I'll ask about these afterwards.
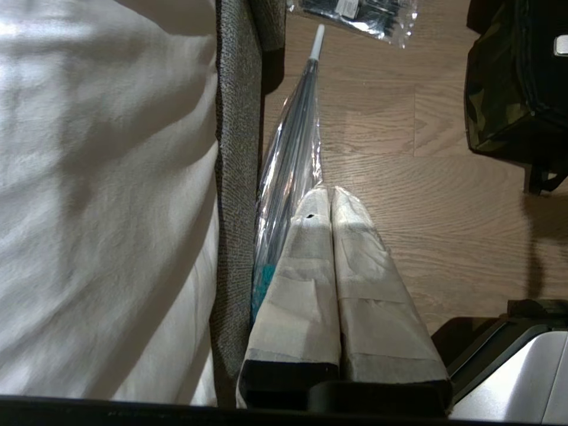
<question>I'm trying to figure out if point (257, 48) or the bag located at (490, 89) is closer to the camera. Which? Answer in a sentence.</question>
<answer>Between point (257, 48) and the bag located at (490, 89), the one more in the foreground is point (257, 48).</answer>
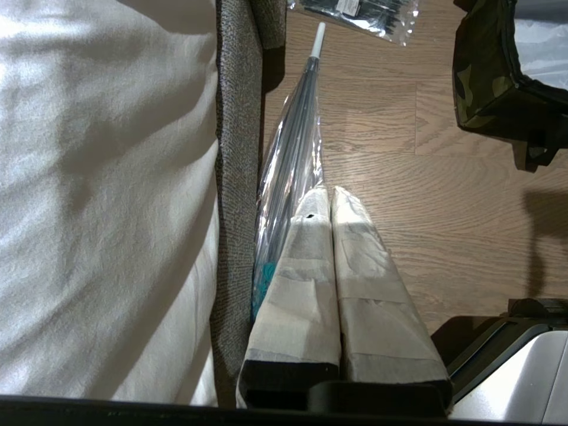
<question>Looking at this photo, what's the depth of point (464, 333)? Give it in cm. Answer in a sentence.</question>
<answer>The range from the camera to point (464, 333) is 63.4 cm.</answer>
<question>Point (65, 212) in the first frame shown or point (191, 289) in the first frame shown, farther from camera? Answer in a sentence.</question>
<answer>Looking at point (65, 212) in the first frame shown and point (191, 289) in the first frame shown, the one further back is point (191, 289) in the first frame shown.</answer>
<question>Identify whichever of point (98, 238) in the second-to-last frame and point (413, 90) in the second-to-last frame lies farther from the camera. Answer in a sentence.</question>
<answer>Of point (98, 238) in the second-to-last frame and point (413, 90) in the second-to-last frame, the one farther from the camera is point (413, 90) in the second-to-last frame.</answer>
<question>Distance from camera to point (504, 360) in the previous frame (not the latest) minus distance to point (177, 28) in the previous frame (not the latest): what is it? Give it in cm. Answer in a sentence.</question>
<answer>Measured from the camera, point (504, 360) in the previous frame (not the latest) sits behind point (177, 28) in the previous frame (not the latest) by 14.6 cm.</answer>
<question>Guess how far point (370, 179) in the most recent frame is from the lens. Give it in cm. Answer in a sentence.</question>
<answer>From the look of it, point (370, 179) in the most recent frame is 65.4 cm from the camera.</answer>
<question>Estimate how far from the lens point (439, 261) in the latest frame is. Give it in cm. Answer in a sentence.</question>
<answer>Along the camera's viewing axis, point (439, 261) in the latest frame is 63.4 cm out.</answer>
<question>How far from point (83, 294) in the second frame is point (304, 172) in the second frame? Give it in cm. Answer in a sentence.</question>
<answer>The estimated distance from point (83, 294) in the second frame to point (304, 172) in the second frame is 50.7 cm.</answer>
